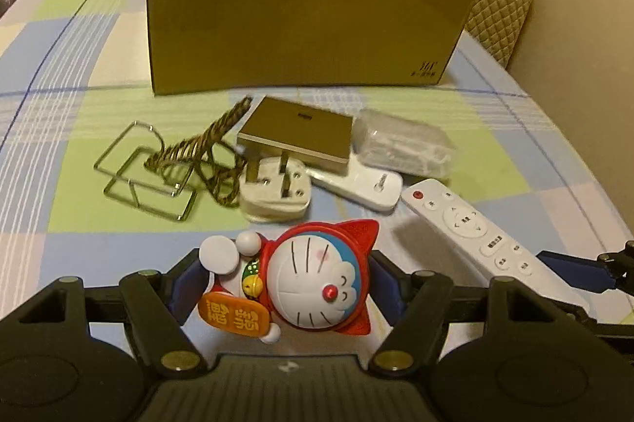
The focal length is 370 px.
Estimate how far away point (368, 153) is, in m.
0.285
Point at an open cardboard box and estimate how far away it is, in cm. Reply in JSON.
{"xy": [297, 19], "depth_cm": 30.7}
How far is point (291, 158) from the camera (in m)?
0.275
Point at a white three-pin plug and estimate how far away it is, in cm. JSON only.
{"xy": [274, 189], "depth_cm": 25.1}
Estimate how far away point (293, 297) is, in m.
0.123
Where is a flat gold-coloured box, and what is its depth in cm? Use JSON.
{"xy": [297, 130], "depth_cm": 29.6}
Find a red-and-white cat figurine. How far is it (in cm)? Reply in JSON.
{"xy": [297, 282], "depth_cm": 12.3}
